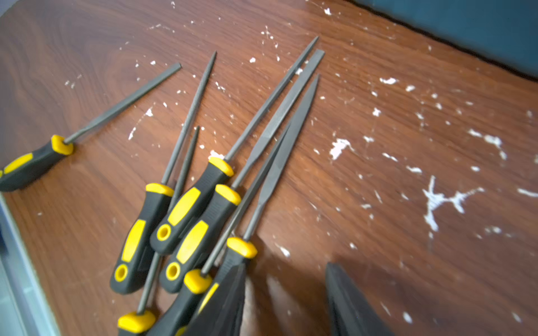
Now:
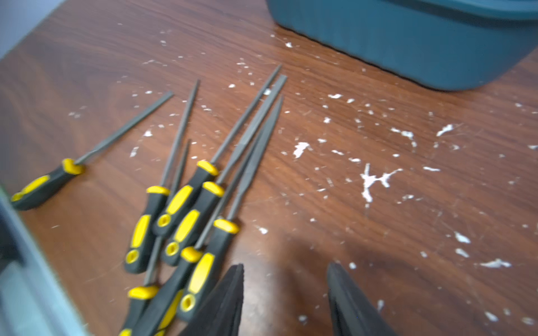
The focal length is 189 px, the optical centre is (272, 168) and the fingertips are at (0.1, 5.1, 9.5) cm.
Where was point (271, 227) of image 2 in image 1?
[296, 249]
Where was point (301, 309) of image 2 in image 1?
out of view
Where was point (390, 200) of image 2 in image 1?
[465, 232]
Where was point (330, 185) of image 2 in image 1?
[379, 201]
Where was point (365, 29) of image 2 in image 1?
out of view
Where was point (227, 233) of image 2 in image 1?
[243, 258]
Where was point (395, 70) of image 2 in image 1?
[479, 49]
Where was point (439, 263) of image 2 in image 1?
out of view
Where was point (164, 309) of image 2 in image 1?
out of view
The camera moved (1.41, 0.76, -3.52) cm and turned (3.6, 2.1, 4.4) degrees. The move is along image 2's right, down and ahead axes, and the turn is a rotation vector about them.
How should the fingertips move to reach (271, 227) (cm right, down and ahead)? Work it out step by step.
In image 1: (296, 249)
Lens distortion: small
With the camera's turn undone = (296, 249) rotated by (-3.6, -2.1, -4.4) degrees = (296, 261)
Parallax in y = 261 - 227 = 34 px
Pixels from centre = 261 - 168 = 93 px
Depth = (focal length · move down - pixels from centre · move ahead) / parallax = (189 · 0.76 - 93 · (-3.52)) / 34 = (143.64 - (-327.36)) / 34 = 471 / 34 = 13.9 cm
Right of the camera ≈ -0.1 cm
Down from the camera ≈ 4.1 cm
Offset = (right, down, depth) - fingertips = (-0.1, 4.1, 13.9) - (0.1, 5.1, 9.5) = (-0.2, -1.0, 4.4) cm
Would the fingertips close on that exact spot? no
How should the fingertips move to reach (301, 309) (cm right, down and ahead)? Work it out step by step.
In image 1: out of view, so can't triangulate
Estimated depth ≈ 11.9 cm
Right of the camera ≈ 1.8 cm
Down from the camera ≈ 8.3 cm
Offset = (right, down, depth) - fingertips = (1.8, 8.3, 11.9) - (0.1, 5.1, 9.5) = (1.7, 3.2, 2.4) cm
Would the fingertips close on that exact spot? no
